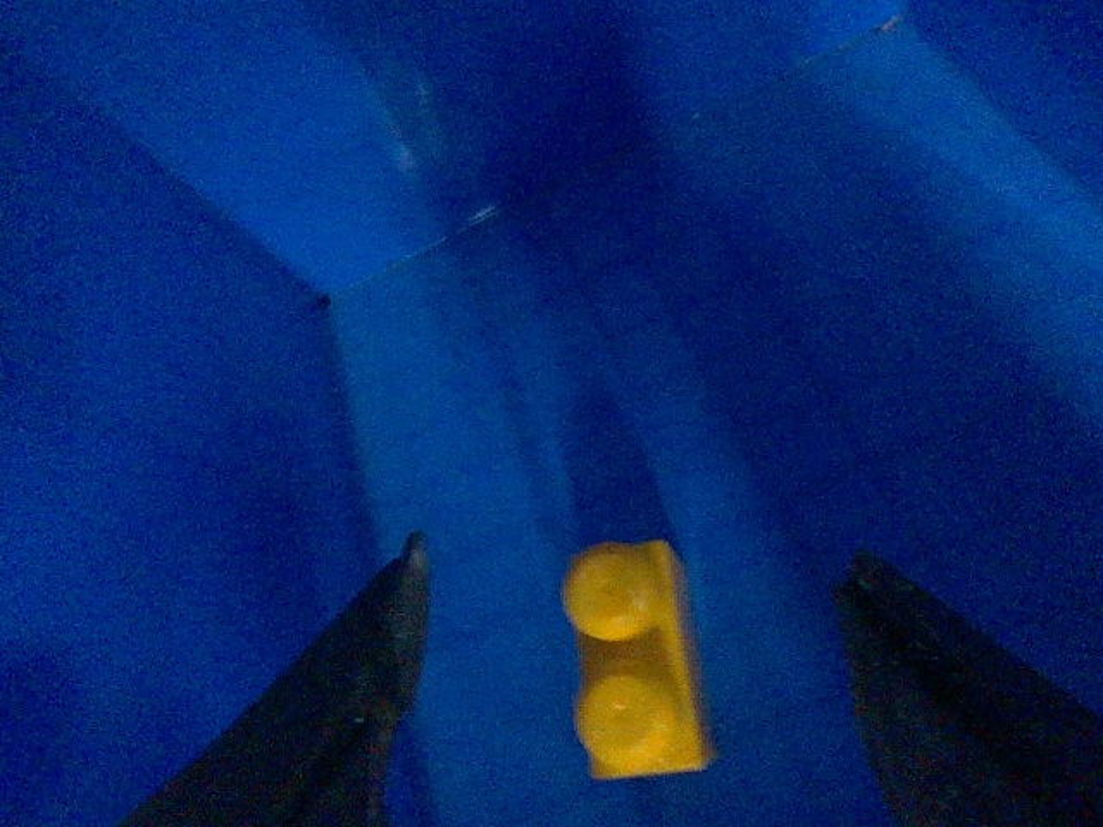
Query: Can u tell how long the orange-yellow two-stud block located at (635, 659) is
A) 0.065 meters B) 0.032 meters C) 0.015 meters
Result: A)
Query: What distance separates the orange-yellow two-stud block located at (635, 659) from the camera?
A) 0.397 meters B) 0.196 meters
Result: B)
